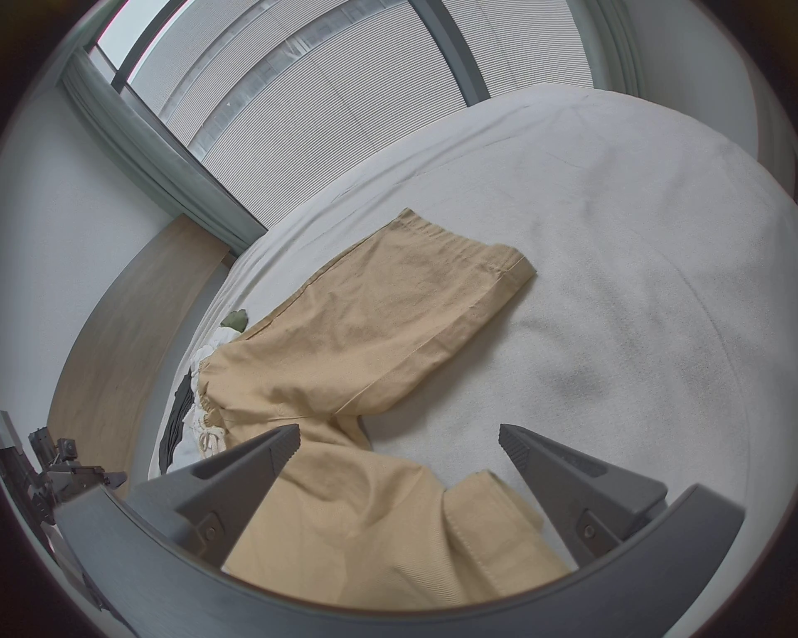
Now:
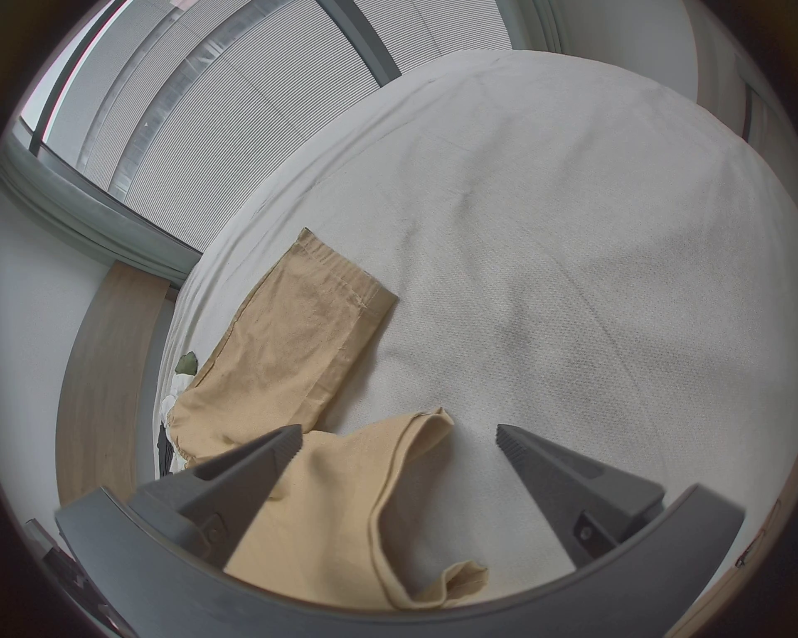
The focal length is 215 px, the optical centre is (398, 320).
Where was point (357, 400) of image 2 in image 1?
[479, 371]
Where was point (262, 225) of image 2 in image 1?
[348, 206]
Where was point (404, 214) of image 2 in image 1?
[527, 208]
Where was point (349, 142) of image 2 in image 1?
[449, 146]
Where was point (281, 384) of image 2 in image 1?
[371, 346]
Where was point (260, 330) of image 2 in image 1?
[346, 292]
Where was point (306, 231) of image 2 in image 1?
[408, 210]
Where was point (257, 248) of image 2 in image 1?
[343, 224]
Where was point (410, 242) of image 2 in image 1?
[537, 230]
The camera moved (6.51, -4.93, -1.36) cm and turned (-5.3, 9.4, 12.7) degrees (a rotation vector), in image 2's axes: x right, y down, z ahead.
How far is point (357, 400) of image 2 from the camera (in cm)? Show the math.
In image 1: (479, 371)
Lens distortion: small
Without the rotation = (479, 371) rotated by (5.3, -9.4, -12.7) degrees = (447, 335)
Parallax in x = 447 - 357 = 90 px
Pixels from centre = 447 - 398 = 49 px
Depth = (focal length * move right - pixels from centre * move ahead) / parallax = (215 * 6.51 - 49 * (-1.36)) / 90 = (1399.65 - (-66.64)) / 90 = 1466.29 / 90 = 16.3 cm
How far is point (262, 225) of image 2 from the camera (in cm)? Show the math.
In image 1: (348, 206)
Lens distortion: too large to triangulate
Estimated depth: about 43.0 cm
